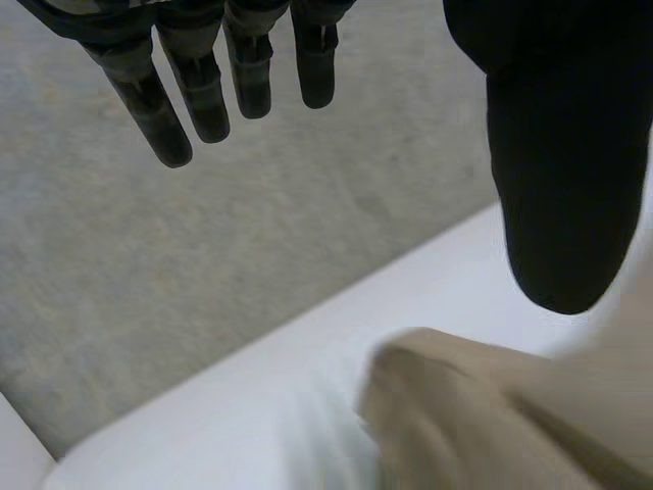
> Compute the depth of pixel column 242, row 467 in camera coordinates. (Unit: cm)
about 38 cm
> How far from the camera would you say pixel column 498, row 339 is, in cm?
about 37 cm
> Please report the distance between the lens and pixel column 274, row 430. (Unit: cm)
about 40 cm
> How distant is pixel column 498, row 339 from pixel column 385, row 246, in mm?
about 312 mm
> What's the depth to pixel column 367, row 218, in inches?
about 26 in
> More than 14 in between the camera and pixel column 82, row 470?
yes
